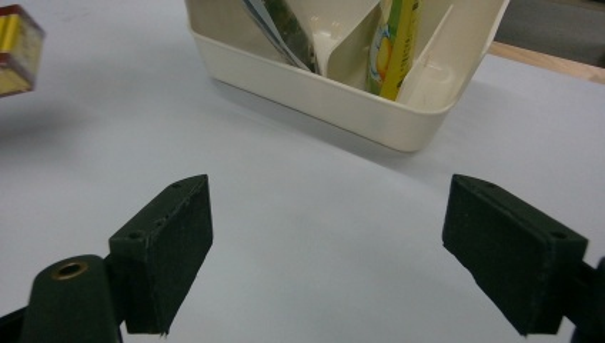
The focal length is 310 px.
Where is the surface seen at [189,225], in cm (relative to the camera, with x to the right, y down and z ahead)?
(-2.9, 1.4, 8.0)

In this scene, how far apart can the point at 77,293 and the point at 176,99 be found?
0.824ft

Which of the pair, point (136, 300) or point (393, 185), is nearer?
point (136, 300)

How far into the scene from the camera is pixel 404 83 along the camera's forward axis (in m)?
0.196

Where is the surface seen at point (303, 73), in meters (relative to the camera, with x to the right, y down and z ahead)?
(0.001, -0.070, 0.219)

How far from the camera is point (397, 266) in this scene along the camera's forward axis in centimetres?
18.5

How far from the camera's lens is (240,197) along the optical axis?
21.4 cm

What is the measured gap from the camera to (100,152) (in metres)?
0.239

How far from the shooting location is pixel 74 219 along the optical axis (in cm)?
20.3

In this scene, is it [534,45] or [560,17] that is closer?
[534,45]

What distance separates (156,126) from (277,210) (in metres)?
0.132

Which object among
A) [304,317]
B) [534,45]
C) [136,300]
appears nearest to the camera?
[136,300]

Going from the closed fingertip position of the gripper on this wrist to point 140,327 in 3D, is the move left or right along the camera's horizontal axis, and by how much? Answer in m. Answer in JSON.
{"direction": "left", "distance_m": 0.044}

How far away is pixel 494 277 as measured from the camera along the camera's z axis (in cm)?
7.8

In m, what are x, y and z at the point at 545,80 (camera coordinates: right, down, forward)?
(0.237, -0.088, 0.297)

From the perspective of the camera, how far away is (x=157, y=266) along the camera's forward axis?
2.55 inches

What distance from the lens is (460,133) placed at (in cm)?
25.3

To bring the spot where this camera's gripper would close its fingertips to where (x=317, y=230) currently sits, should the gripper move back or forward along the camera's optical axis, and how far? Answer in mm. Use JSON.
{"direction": "forward", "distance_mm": 87}

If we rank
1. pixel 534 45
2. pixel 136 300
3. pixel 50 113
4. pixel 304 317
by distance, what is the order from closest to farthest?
pixel 136 300 < pixel 304 317 < pixel 50 113 < pixel 534 45

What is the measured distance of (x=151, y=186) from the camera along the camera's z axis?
0.719 ft

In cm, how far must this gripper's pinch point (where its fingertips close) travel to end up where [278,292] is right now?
8.9

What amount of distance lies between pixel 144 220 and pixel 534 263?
0.282 ft

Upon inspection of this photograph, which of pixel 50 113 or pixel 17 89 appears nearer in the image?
pixel 17 89

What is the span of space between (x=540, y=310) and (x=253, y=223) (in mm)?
158

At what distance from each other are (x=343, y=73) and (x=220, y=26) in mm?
134

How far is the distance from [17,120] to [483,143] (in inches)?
15.18

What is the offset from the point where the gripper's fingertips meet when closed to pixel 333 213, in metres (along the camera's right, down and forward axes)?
(0.012, 0.019, 0.094)
